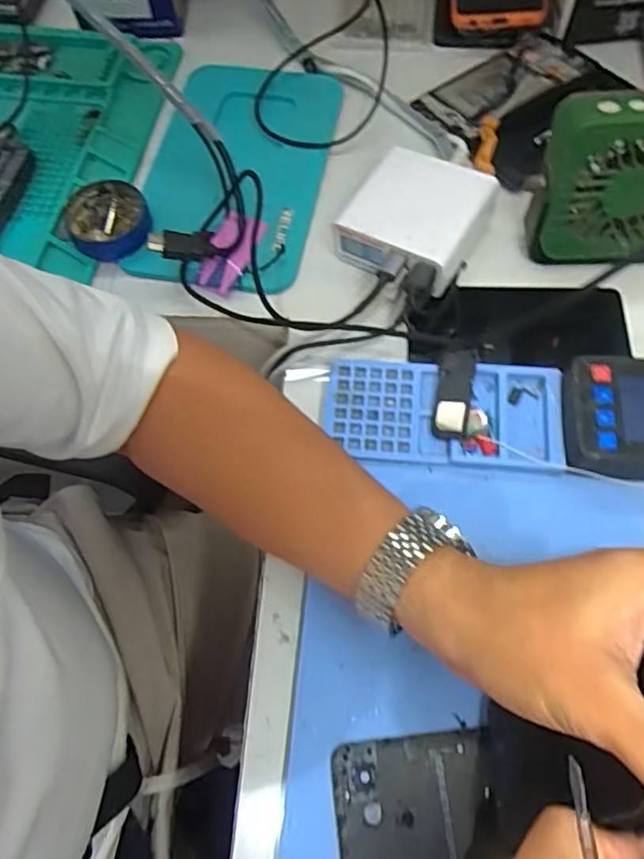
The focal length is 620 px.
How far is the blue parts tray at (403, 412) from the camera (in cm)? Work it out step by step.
Opposite edges: (319, 411), (562, 423)
Real size: about 15.7 cm
Size in the image = sqrt((562 - 319)^2 + (423 - 411)^2) = 243 px
Distance from the camera = focal length * real size / size in the image = 620 * 15.7 / 243 = 40.1 cm
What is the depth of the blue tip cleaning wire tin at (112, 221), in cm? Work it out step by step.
Opposite edges: (61, 219), (151, 219)
Real size: about 7.0 cm
Size in the image = 151 - 61 = 90 px
Distance from the camera = focal length * real size / size in the image = 620 * 7.0 / 90 = 48.2 cm
